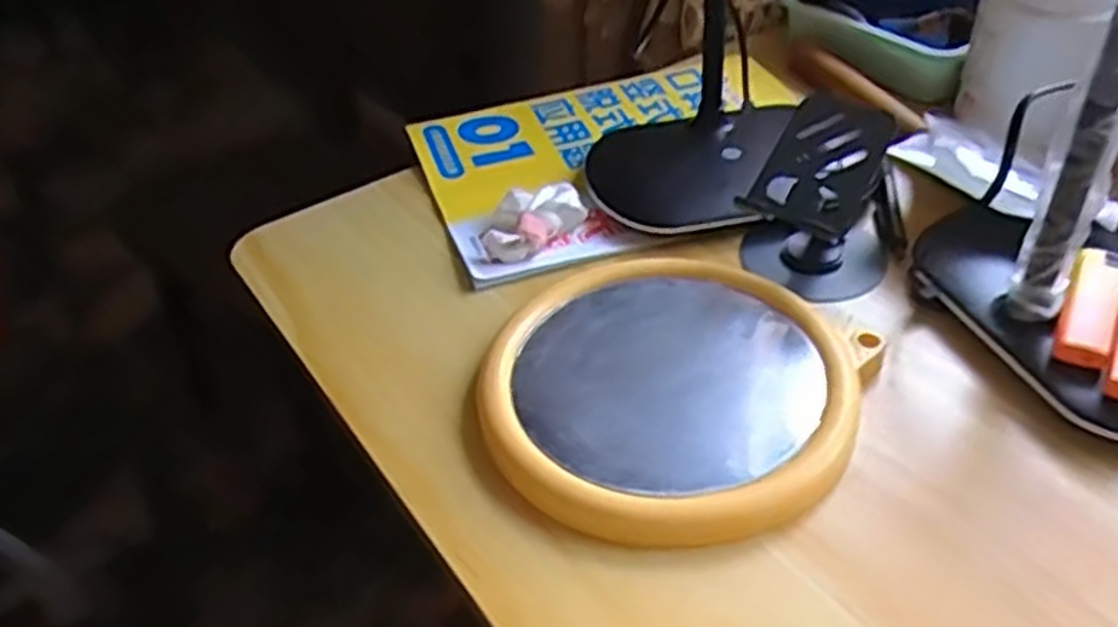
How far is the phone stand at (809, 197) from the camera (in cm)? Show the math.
Edges: (819, 92), (819, 302)
Physical size ≈ 12.2 cm
Size in pixels = 302 − 92 = 210 px
Focal length ≈ 870 px
Distance = focal length × physical size ÷ size in pixels = 870 × 12.2 ÷ 210 = 50.5 cm
